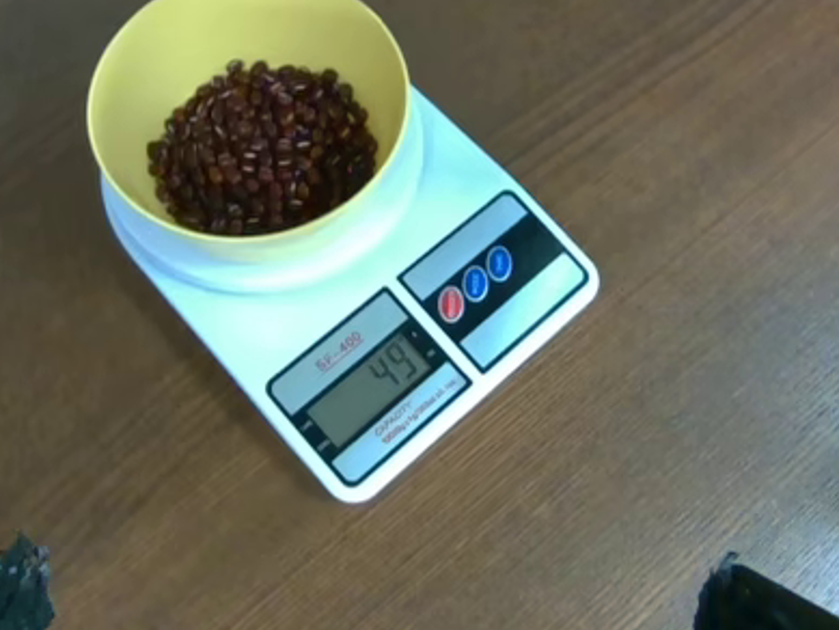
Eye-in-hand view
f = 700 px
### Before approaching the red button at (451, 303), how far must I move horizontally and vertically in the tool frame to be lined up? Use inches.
The sideways and vertical offset from the gripper's axis to the red button at (451, 303) is 1.2 in right and 1.7 in down.

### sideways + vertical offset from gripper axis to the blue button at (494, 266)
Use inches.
Aligning the claw with the blue button at (494, 266) in the gripper frame takes 2.0 in right and 1.2 in down.

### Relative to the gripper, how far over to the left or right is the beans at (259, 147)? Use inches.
The arm's lateral step to align the jaws with the beans at (259, 147) is 2.0 in left.

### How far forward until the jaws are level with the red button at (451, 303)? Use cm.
Along the gripper's pointing direction, the red button at (451, 303) lies ahead of the fingertips by 21.0 cm.

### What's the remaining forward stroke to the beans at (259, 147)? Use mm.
The axial distance from the jaws to the beans at (259, 147) is 225 mm.

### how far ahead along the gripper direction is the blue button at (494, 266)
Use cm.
Counting only the direction the gripper points, the blue button at (494, 266) is ahead of the jaw tips by 22.2 cm.

